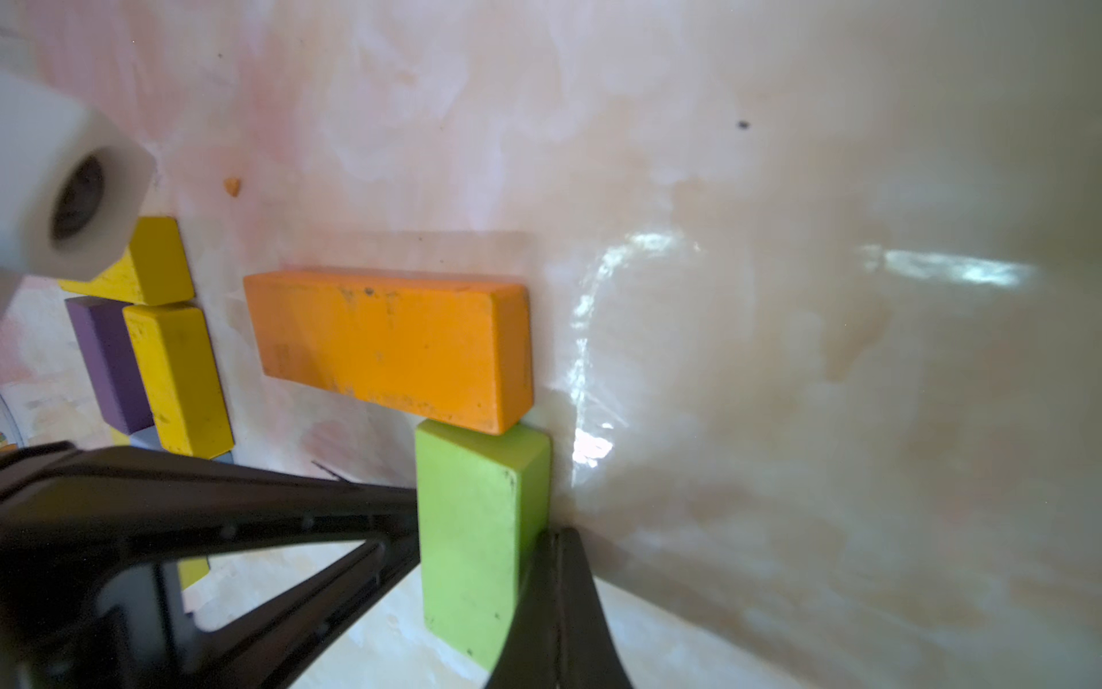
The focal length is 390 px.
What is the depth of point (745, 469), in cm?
7.5
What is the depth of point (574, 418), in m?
0.09
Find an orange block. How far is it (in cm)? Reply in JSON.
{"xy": [411, 343], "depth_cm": 8.5}
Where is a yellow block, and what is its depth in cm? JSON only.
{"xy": [170, 338], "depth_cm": 14.6}
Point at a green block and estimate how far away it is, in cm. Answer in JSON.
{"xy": [484, 477], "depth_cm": 8.4}
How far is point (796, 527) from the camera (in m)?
0.07
